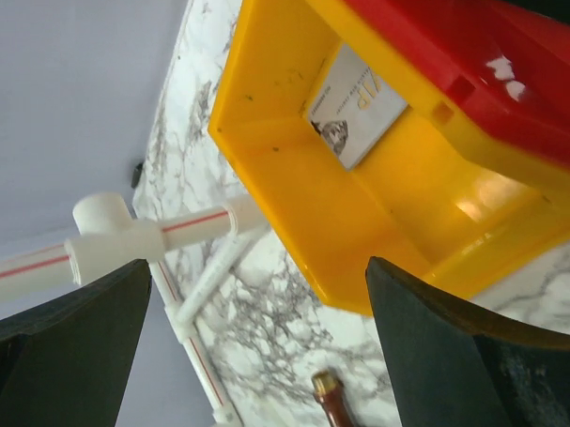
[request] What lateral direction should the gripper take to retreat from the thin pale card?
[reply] left
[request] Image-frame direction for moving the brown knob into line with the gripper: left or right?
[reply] left
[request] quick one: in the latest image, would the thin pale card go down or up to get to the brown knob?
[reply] down
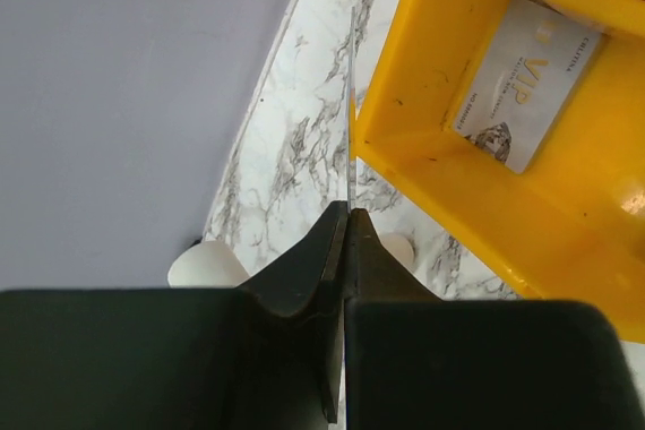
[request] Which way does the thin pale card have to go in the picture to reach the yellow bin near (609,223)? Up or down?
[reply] down
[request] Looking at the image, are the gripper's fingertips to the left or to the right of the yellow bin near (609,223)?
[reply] left
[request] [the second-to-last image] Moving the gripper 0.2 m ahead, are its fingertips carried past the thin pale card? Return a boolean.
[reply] true
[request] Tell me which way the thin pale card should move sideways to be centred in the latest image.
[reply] left
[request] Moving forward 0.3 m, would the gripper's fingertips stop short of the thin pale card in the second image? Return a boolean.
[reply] false
